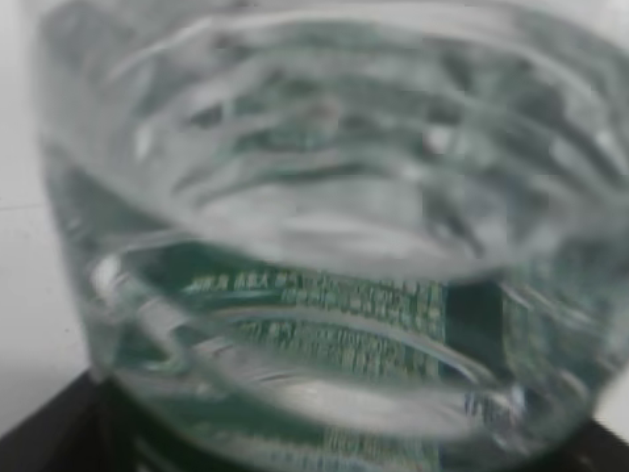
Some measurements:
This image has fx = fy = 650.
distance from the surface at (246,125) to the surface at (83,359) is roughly 129 mm
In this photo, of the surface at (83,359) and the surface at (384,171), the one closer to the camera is the surface at (83,359).
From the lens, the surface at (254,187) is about 240 mm away.
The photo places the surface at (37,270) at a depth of 194 mm.
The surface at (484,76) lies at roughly 314 mm from the camera.
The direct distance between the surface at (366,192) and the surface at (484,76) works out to 111 mm.
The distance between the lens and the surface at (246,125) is 267 mm.
